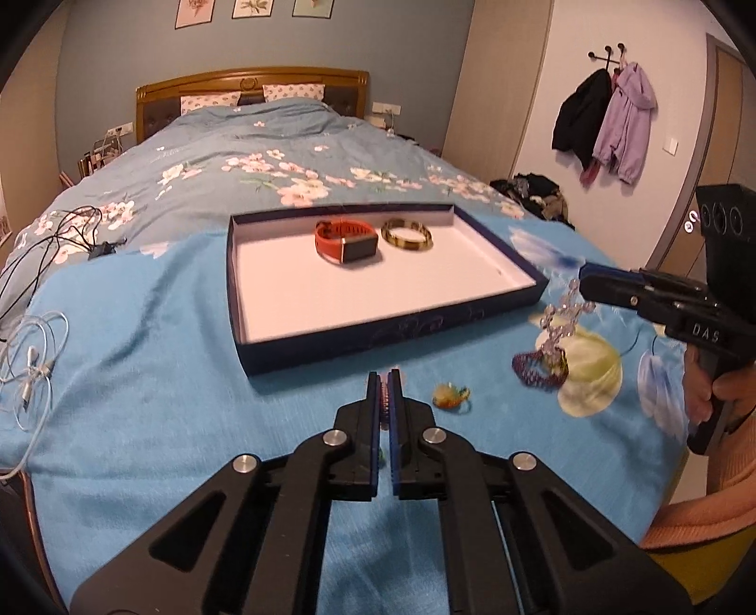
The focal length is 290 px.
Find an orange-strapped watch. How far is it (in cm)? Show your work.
Location: (347, 248)
Edge pixels: (314, 241), (378, 241)
Size in pixels = 378 - 314 = 64 px
Physical size ~ 6.3 cm
Depth = focal length * physical size / size in pixels = 290 * 6.3 / 64 = 28.5 cm
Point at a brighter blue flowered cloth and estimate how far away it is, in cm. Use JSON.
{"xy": [156, 400], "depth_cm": 13.9}
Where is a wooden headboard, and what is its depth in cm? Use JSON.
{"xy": [350, 99], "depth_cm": 179.1}
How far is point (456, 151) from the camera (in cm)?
231.3
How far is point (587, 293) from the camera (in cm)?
15.4
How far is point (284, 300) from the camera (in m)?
0.232
